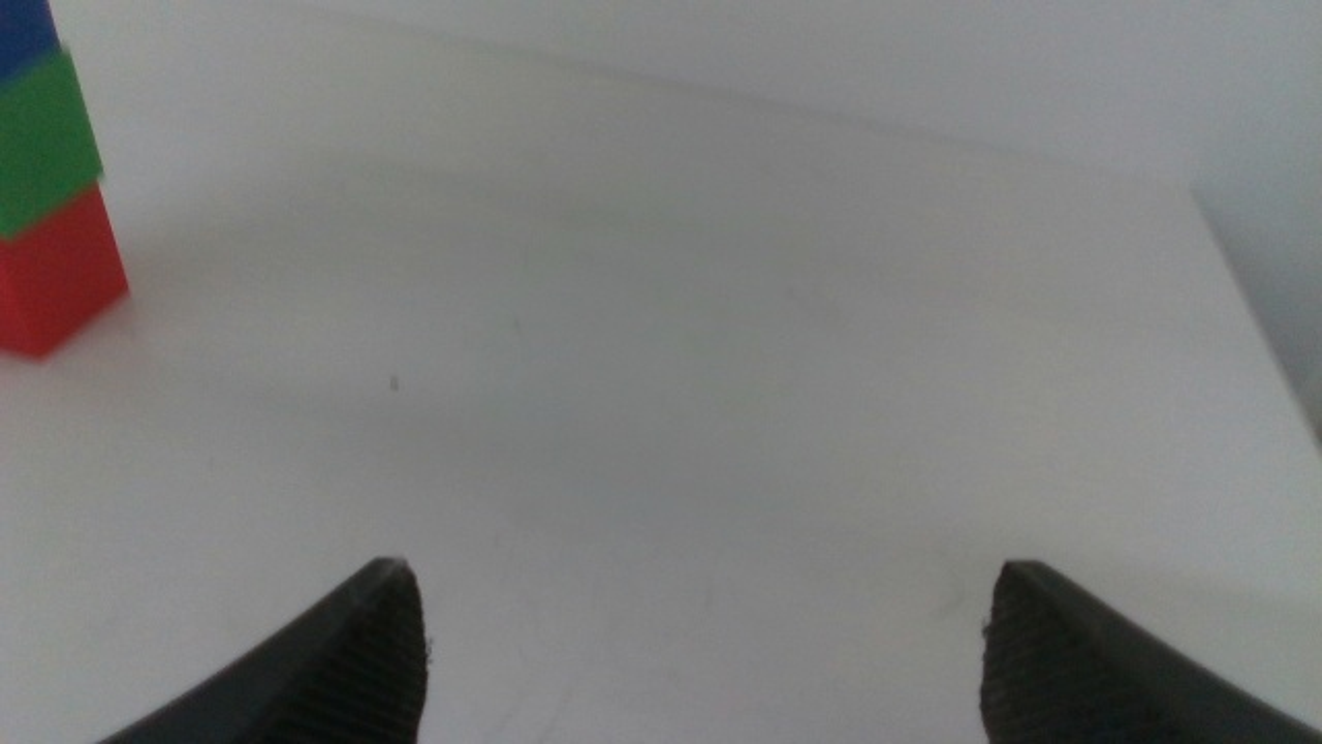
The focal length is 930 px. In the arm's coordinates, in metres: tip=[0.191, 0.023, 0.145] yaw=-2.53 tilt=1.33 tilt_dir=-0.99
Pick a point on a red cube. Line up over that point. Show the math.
Red cube: at (60, 273)
Spot straight below the gripper: below the image
Gap right in the image ≈ -0.217 m
Gap up in the image ≈ 0.223 m
Image right, in the arm's axes = (cos(yaw), sin(yaw)) = (cos(-2.53), sin(-2.53)) = (-0.819, -0.574)
Image up, in the arm's axes = (-sin(yaw), cos(yaw)) = (0.574, -0.819)
Move = gap right · image right + gap up · image up = -0.217 · (-0.819, -0.574) + 0.223 · (0.574, -0.819) = (0.306, -0.058) m
New position = tip + move = (0.191, 0.023) + (0.306, -0.058) = (0.497, -0.035) m
Distance to move = √(0.306² + (-0.058)²) = 0.311 m
Lined up before the move (within 0.02 m)? 0.311 ≥ 0.02, so no
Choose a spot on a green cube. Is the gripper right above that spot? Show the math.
Green cube: at (42, 145)
Spot straight below the gripper: below the image
Gap right in the image ≈ -0.213 m
Gap up in the image ≈ 0.225 m
Image right, in the arm's axes = (cos(yaw), sin(yaw)) = (cos(-2.53), sin(-2.53)) = (-0.819, -0.574)
Image up, in the arm's axes = (-sin(yaw), cos(yaw)) = (0.574, -0.819)
Move = gap right · image right + gap up · image up = -0.213 · (-0.819, -0.574) + 0.225 · (0.574, -0.819) = (0.304, -0.062) m
New position = tip + move = (0.191, 0.023) + (0.304, -0.062) = (0.495, -0.039) m
Distance to move = √(0.304² + (-0.062)²) = 0.310 m
Lined up (within 0.02 m)? 0.310 ≥ 0.02, so no
